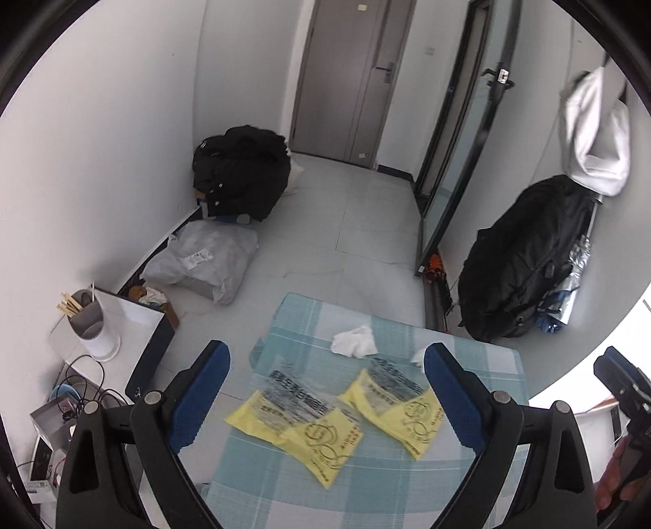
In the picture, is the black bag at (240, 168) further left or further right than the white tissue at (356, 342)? left
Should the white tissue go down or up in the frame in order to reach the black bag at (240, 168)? up
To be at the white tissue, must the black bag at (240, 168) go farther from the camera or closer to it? closer
